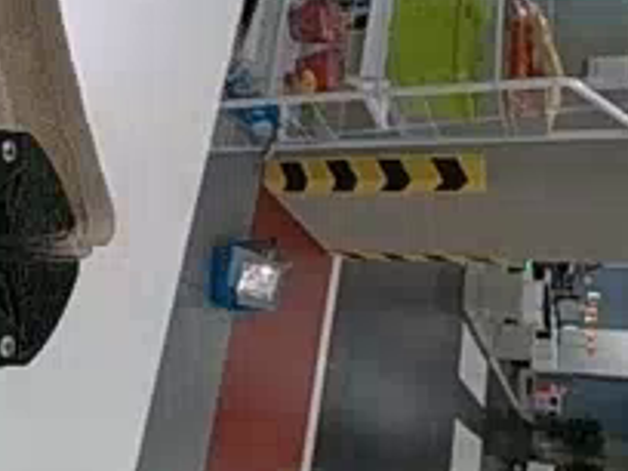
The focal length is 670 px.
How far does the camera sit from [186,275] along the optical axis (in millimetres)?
2043

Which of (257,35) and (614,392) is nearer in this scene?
(257,35)

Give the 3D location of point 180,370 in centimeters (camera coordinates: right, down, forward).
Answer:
(-41.0, 41.3, 202.4)

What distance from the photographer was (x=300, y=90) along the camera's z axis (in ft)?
5.657

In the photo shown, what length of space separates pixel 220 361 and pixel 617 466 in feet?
41.827

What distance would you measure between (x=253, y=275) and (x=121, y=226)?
1694 mm

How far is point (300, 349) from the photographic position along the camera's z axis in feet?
9.542

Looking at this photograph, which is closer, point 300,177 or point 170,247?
point 170,247

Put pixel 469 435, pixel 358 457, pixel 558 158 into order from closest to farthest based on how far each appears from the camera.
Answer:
1. pixel 558 158
2. pixel 358 457
3. pixel 469 435

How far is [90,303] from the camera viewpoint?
1.458 ft

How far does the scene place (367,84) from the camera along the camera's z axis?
201.6cm

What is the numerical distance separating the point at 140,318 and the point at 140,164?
11.4cm

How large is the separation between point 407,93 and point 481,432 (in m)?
7.095

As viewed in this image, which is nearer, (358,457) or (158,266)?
(158,266)

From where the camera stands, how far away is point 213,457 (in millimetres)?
2226

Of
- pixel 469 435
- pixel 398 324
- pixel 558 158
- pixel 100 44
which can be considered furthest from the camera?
pixel 469 435

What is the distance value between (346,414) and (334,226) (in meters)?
1.195

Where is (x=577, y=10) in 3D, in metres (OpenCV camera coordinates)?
(0.888, -0.760, 2.279)

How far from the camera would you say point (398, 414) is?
4.424 m

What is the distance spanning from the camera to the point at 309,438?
3016mm

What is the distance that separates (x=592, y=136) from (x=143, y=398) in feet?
4.608

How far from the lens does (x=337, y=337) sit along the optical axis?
332.2 cm

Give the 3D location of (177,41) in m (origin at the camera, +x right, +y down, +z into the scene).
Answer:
(-0.110, -0.155, 0.534)
